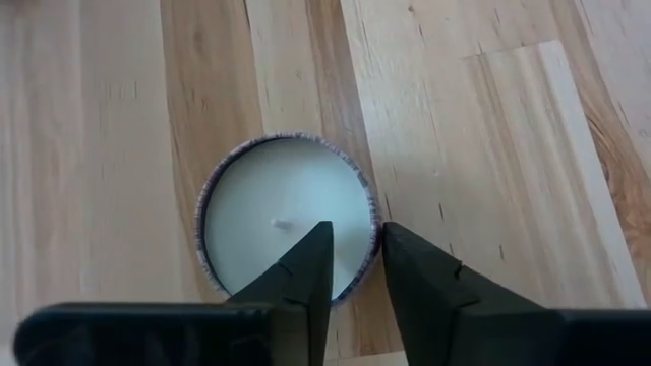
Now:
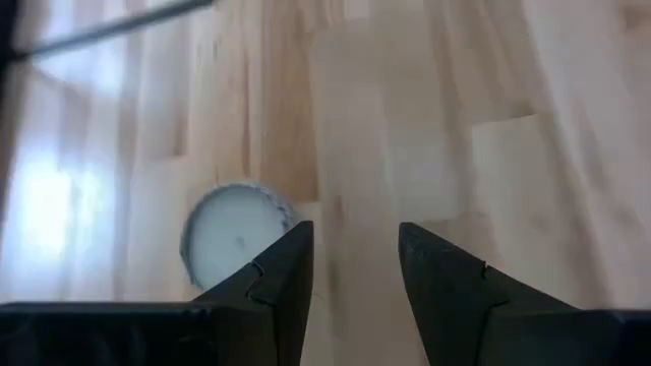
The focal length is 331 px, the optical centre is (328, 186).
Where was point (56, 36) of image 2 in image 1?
out of view
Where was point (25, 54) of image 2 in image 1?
out of view
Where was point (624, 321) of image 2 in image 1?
on the gripper
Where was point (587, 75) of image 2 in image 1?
out of view
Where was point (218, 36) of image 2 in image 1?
out of view
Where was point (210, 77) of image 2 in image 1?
out of view
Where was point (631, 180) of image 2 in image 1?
out of view
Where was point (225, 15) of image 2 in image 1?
out of view
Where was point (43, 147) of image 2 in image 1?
out of view
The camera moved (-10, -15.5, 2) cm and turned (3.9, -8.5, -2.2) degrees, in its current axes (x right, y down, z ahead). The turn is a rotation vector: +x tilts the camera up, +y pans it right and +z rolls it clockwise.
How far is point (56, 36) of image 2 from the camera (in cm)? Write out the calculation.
Match in image 1: out of view, so can't triangulate
Depth by eye ≈ 29.3 cm
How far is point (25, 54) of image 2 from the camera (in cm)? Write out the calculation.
Match in image 1: out of view, so can't triangulate
Depth by eye ≈ 29.7 cm
